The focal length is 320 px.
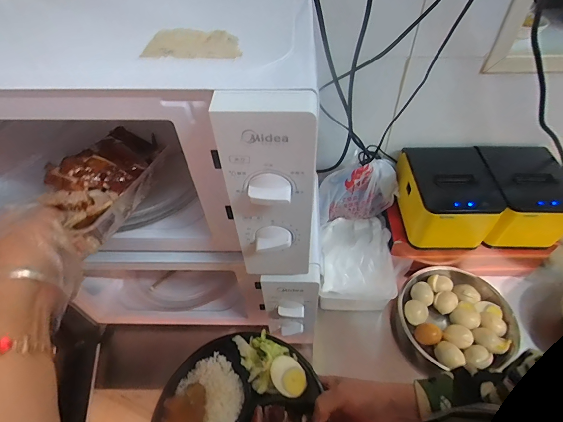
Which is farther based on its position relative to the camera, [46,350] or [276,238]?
[276,238]

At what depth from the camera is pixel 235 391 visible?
409mm

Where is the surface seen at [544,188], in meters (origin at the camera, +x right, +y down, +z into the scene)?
(0.463, -0.040, 0.554)

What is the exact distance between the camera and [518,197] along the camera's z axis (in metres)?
0.575

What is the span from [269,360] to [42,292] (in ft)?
0.867

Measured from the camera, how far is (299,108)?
230 millimetres

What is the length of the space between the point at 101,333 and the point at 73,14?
0.557m

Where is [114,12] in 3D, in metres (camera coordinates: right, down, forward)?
(-0.246, -0.293, 0.486)

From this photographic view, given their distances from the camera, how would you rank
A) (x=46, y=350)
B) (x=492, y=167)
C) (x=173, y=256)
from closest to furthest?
(x=46, y=350)
(x=173, y=256)
(x=492, y=167)

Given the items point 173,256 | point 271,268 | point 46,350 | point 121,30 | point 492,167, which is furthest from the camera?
point 492,167

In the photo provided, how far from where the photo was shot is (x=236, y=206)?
0.312 meters

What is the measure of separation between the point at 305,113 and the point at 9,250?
0.815ft

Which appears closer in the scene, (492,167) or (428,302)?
(492,167)

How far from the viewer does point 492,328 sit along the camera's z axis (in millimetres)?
603

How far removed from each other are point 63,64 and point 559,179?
2.810ft

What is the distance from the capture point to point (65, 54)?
1.695 ft

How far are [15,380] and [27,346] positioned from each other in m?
0.023

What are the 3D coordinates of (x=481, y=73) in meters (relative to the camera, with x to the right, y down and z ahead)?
(0.335, -0.231, 0.530)

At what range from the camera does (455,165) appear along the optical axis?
56.9 centimetres

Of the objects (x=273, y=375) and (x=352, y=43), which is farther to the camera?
(x=352, y=43)

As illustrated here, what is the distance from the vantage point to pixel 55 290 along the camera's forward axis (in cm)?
27.4

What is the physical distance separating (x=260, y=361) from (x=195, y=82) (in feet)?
1.483

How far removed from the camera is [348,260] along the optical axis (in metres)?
0.677
